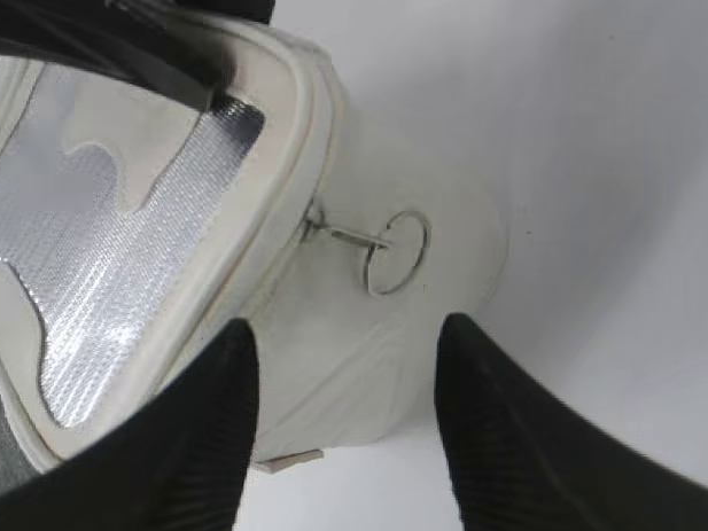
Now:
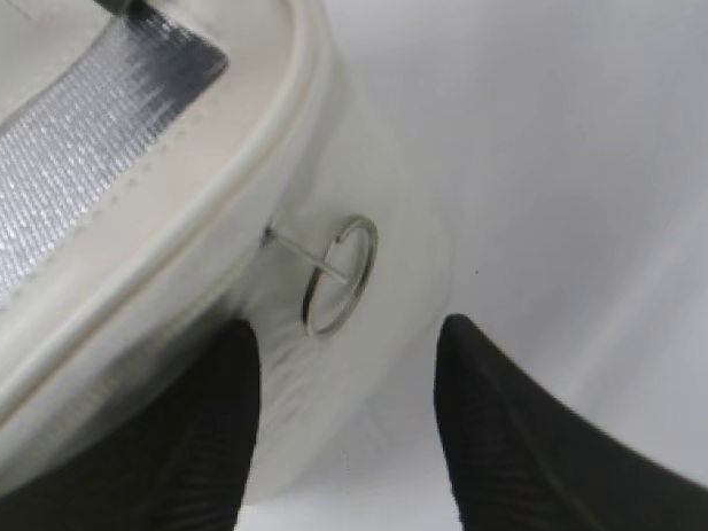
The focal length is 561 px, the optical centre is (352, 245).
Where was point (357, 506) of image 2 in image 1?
hidden
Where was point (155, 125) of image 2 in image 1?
[233, 167]
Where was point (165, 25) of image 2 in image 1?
[234, 104]
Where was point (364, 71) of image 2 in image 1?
[406, 88]
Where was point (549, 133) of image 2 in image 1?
[562, 107]
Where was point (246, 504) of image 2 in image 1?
[362, 446]
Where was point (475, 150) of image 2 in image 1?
[504, 134]
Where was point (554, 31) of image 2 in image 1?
[556, 20]
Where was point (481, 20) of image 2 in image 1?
[494, 24]
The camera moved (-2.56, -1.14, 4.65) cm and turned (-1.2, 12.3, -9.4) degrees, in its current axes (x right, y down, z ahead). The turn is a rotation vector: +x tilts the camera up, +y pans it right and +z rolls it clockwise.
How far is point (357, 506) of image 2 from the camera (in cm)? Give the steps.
Same point in image 1: hidden, so can't triangulate
Estimated depth ~ 18.6 cm
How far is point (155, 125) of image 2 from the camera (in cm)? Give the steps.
Same point in image 1: (233, 167)
Lens distortion: small
With the camera's turn undone = (233, 167) rotated by (1.2, -12.3, 9.4) degrees = (116, 119)
Disparity in x = 116 - 155 = -39 px
Pixels from centre = 116 - 352 = -236 px
Depth = (focal length * move right - pixels from centre * move ahead) / disparity = (561 * (-2.56) - (-236) * 4.65) / (-39) = (-1436.16 - (-1097.4)) / (-39) = -338.76 / (-39) = 8.7 cm
